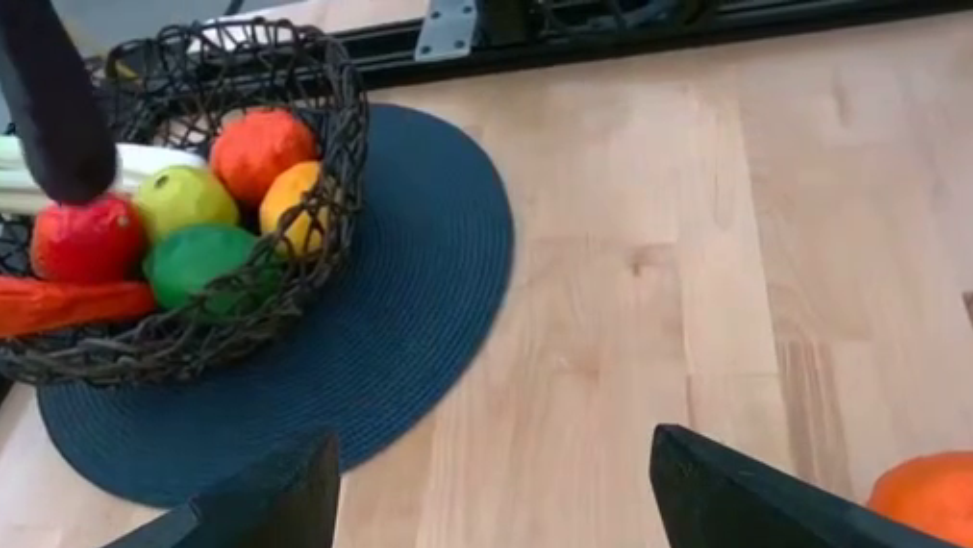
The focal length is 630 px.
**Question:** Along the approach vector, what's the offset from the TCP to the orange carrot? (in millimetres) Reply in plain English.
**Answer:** Estimated 277 millimeters.

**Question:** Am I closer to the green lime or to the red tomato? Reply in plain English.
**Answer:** It would be the green lime.

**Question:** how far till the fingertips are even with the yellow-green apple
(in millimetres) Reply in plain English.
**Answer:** 339 millimeters or so.

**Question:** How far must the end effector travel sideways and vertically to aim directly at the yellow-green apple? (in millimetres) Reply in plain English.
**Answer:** 183 millimeters left and 10 millimeters up to line up with the yellow-green apple.

